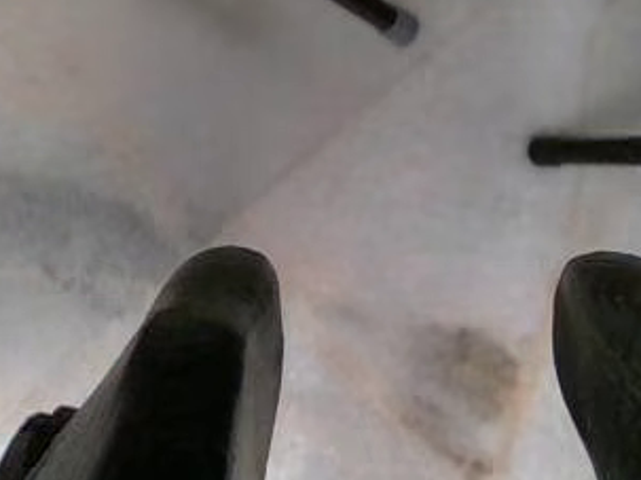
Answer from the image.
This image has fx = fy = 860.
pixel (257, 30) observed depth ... 64.1 centimetres
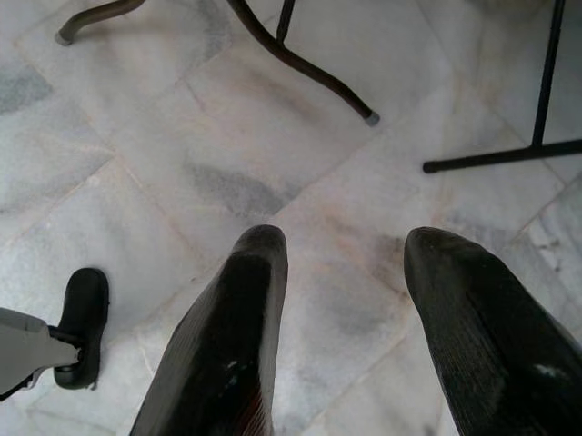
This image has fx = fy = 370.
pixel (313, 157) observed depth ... 69.4 centimetres
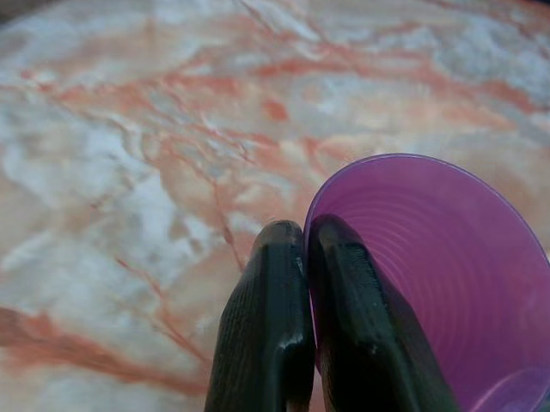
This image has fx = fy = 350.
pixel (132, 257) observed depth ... 18.6 centimetres
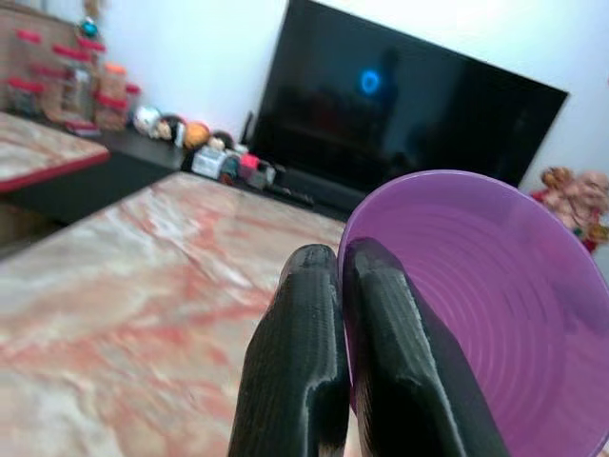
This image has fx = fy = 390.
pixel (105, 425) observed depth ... 27.3 centimetres
